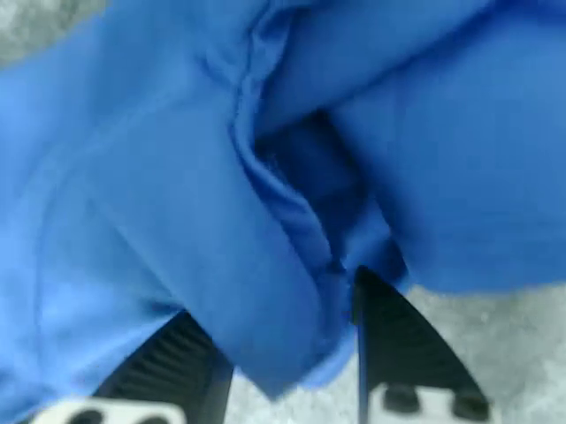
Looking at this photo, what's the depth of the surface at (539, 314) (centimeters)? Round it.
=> Approximately 16 centimeters
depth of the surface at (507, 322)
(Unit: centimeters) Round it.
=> Approximately 17 centimeters
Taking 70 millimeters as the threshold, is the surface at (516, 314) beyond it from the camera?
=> Yes
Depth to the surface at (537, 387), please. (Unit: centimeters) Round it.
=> Approximately 18 centimeters
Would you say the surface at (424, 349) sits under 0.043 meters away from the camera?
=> No
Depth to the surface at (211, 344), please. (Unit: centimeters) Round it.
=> Approximately 10 centimeters
